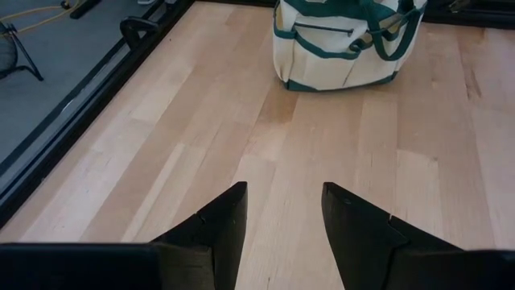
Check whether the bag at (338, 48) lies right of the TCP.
yep
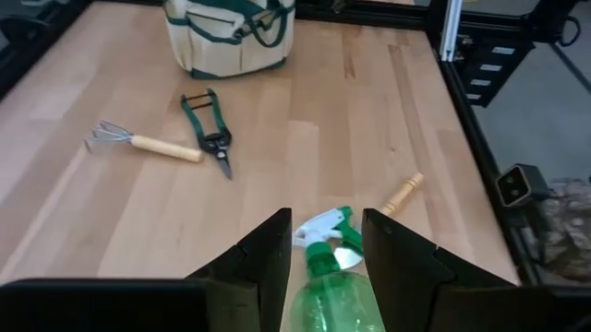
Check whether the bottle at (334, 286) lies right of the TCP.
yep
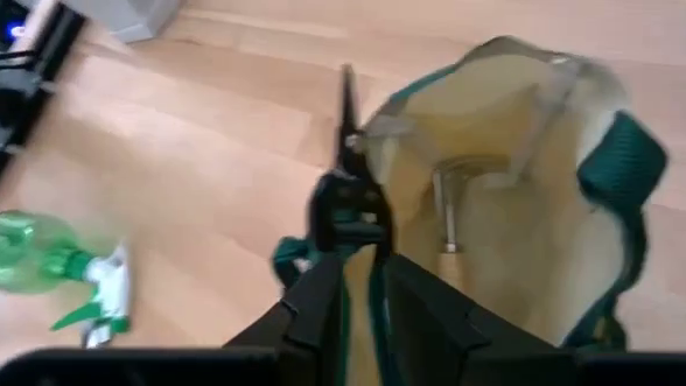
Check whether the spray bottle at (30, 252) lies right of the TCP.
nope
